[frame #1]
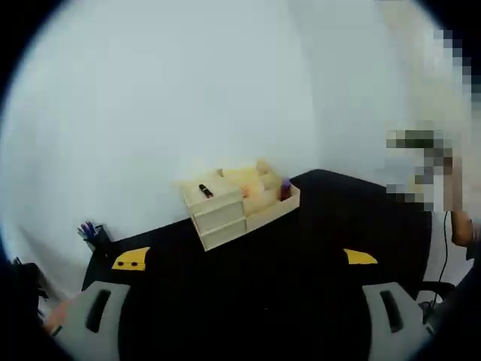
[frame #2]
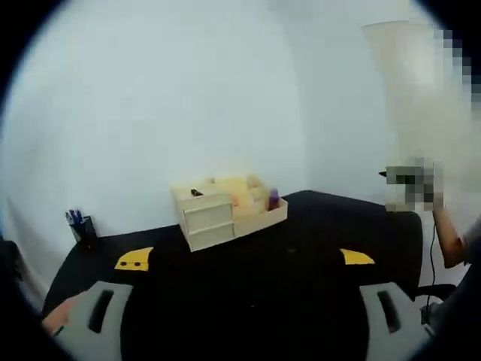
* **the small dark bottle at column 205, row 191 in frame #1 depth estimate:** 424 millimeters.
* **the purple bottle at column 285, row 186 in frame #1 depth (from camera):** 508 millimeters.
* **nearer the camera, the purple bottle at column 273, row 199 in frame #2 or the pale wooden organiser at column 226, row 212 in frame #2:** The pale wooden organiser.
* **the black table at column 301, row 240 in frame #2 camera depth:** 397 millimeters.
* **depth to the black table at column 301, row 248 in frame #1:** 352 millimeters.
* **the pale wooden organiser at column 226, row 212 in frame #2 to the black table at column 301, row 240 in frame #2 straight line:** 222 millimeters.
